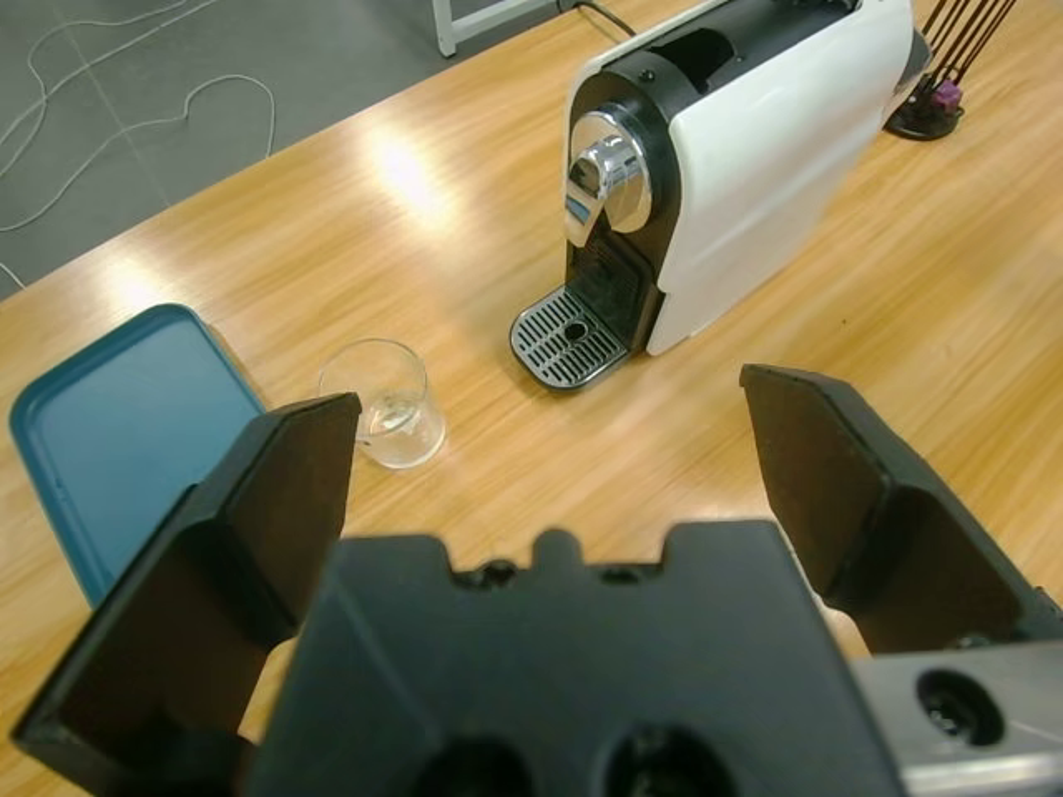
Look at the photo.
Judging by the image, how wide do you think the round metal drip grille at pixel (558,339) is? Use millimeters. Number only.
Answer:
81
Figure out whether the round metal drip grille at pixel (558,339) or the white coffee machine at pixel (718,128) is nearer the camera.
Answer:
white coffee machine
